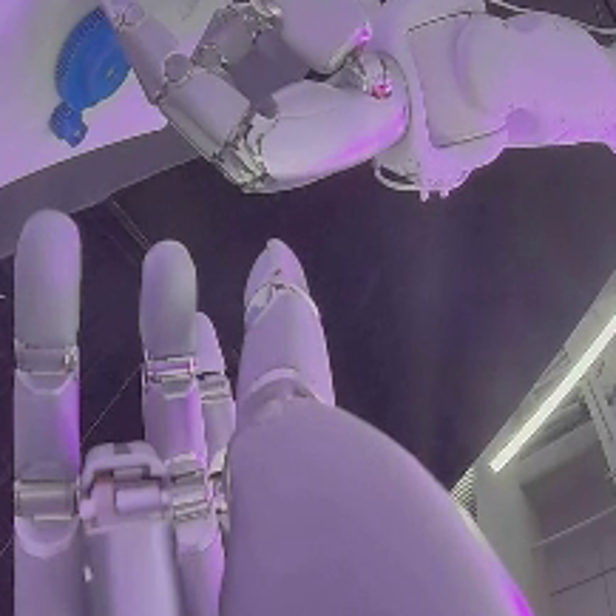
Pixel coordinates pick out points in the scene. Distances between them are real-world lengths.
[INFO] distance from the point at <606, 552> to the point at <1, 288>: 3.1 m
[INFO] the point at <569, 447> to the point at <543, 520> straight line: 0.5 m
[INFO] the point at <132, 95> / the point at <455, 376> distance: 1.1 m
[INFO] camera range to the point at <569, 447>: 2.4 m
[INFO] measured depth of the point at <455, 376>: 1.1 m
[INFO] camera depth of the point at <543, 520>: 2.3 m
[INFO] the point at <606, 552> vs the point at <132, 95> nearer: The point at <132, 95>
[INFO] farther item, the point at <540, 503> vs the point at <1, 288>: The point at <540, 503>
